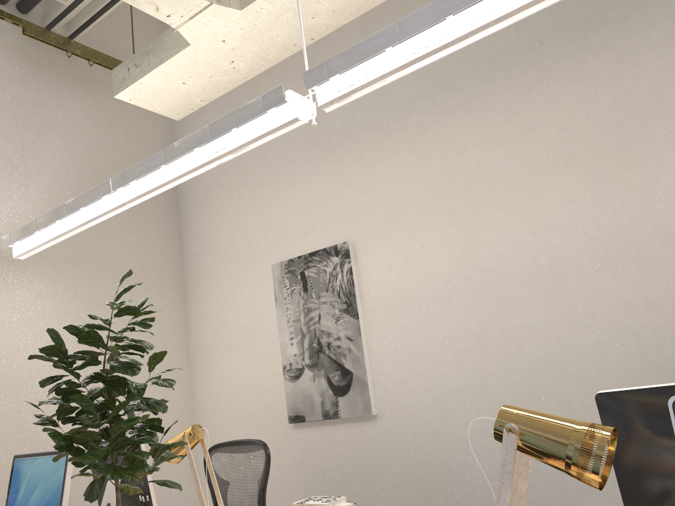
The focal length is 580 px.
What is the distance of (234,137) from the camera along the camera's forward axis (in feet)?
8.38

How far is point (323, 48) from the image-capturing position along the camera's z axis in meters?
4.44

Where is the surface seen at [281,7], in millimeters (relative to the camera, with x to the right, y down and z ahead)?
(-262, -1198, 2751)

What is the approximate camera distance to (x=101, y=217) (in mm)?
3147

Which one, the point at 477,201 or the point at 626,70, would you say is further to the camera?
the point at 477,201

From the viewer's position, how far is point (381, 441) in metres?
3.79

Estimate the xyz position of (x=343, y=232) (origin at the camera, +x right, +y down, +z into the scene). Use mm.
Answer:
(44, -207, 4147)

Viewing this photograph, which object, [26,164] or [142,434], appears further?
[26,164]

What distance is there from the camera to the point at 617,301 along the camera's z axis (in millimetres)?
3041

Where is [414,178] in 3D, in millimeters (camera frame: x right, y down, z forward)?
(509, -547, 3844)

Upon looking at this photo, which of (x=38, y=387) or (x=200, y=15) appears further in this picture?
(x=38, y=387)

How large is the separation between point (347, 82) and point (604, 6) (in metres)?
1.92

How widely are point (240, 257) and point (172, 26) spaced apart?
2242 millimetres

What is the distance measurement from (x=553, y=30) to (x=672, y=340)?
1846mm

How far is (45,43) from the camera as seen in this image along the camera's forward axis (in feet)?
14.3

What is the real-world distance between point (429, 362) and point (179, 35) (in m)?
2.35

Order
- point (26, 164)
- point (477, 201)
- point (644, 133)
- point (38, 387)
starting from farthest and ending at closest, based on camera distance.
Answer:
point (26, 164) > point (38, 387) > point (477, 201) > point (644, 133)

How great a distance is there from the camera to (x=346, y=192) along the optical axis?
417cm

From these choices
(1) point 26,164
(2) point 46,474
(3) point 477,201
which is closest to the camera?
(2) point 46,474

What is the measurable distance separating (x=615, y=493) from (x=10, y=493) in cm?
288

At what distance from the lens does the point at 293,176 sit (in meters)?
4.49

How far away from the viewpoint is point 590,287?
3127 millimetres

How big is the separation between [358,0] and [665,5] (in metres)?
1.64
